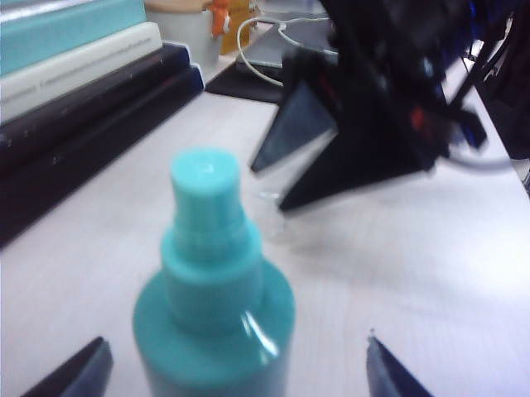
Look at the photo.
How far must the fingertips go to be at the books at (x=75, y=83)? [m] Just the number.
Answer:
0.279
